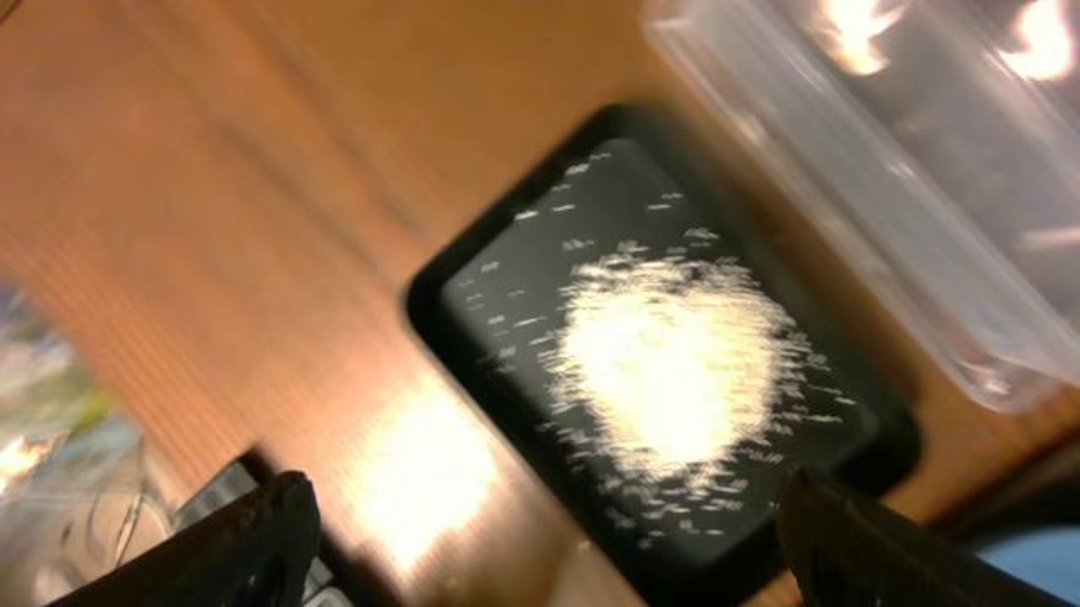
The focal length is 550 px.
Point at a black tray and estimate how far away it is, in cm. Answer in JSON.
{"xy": [616, 193], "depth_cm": 34.9}
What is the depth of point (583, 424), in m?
0.357
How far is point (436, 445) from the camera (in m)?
0.372
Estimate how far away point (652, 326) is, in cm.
35.0
